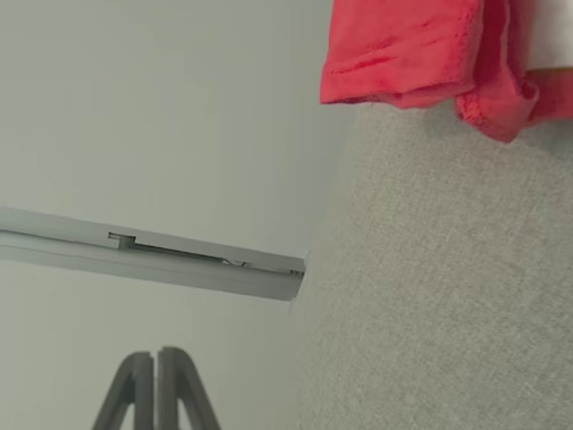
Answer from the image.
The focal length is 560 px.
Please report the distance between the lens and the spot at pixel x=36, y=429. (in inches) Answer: ~27.5 inches
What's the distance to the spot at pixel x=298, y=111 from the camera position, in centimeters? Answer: ~68.2 centimeters
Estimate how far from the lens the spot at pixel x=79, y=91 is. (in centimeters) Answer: ~61.9 centimeters
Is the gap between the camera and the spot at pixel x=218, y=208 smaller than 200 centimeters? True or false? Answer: True
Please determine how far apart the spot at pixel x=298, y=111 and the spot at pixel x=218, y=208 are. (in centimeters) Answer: ~14.0 centimeters
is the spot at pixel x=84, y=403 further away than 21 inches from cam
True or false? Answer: True
